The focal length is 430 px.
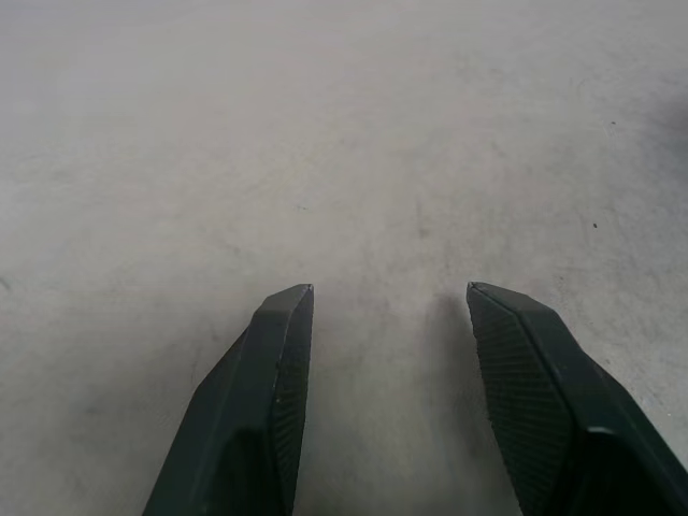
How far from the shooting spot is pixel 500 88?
159 mm

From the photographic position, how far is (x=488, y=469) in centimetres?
7.0

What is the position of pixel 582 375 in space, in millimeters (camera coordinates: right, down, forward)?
(36, 17, 63)

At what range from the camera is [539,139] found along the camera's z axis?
14.0cm

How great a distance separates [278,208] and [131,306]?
0.05 meters

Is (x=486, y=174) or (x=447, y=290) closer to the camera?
(x=447, y=290)

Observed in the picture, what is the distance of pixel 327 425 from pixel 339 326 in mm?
22

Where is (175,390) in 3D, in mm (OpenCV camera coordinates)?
(-31, 24, 78)

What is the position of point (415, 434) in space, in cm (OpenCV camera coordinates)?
(1.3, 3.2, 7.7)

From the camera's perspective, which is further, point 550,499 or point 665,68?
point 665,68

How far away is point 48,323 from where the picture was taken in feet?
0.31

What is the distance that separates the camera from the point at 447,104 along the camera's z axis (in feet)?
0.50

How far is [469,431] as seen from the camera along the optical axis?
0.243ft

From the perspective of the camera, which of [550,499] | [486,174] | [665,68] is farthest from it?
[665,68]

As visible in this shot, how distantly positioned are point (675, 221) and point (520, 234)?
4.6 centimetres

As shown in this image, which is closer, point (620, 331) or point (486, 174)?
point (620, 331)

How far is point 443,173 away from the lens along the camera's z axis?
5.10 inches

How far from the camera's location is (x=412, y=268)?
0.345ft

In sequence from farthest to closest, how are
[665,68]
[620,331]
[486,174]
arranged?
[665,68], [486,174], [620,331]

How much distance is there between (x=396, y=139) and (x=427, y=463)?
101mm

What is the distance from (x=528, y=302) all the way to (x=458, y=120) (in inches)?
3.11

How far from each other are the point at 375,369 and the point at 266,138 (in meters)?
0.09

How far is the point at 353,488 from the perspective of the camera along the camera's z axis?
0.07 m
